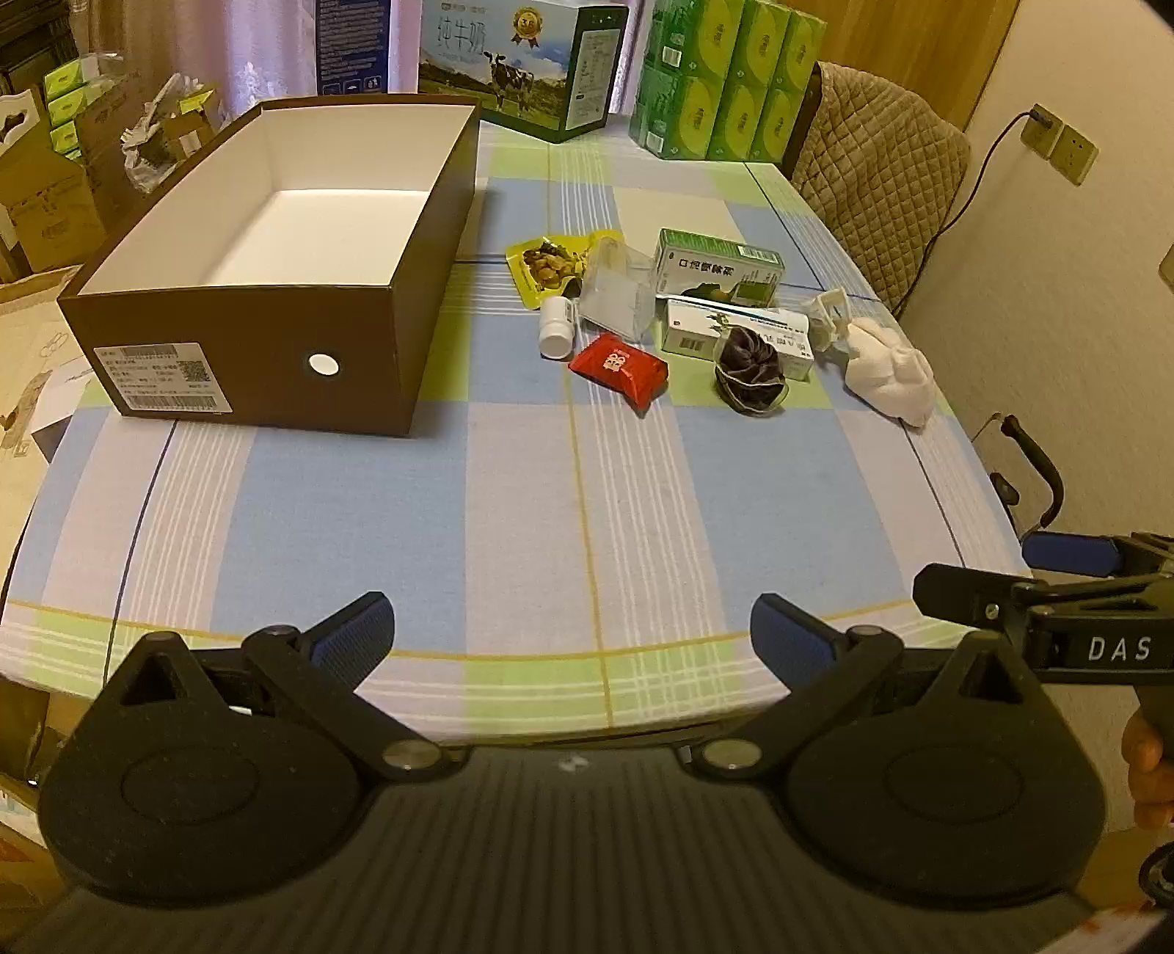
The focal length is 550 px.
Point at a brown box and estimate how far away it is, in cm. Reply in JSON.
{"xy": [299, 249], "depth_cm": 44.0}
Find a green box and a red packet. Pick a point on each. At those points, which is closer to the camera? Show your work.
Green box: pixel (764, 21), depth ≈ 51.4 cm
Red packet: pixel (625, 369), depth ≈ 37.9 cm
Comparison: 37.9 < 51.4
Closer to the camera: red packet
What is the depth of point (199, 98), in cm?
75.6
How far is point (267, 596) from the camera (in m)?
0.263
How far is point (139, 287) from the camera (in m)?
0.300
